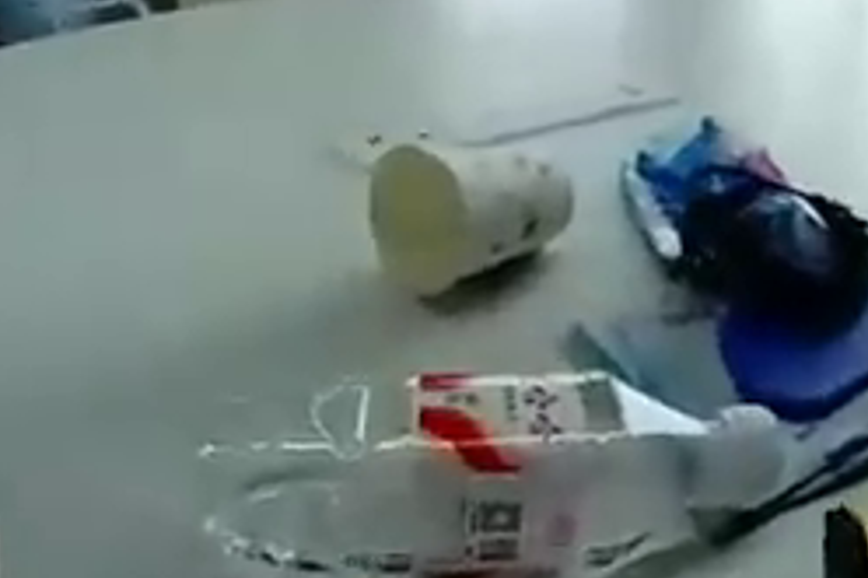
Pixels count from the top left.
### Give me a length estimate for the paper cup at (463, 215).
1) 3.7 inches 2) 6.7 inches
1

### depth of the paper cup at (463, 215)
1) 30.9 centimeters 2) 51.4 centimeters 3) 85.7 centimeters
1

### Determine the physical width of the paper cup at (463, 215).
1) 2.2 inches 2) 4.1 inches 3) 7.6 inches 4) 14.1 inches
1

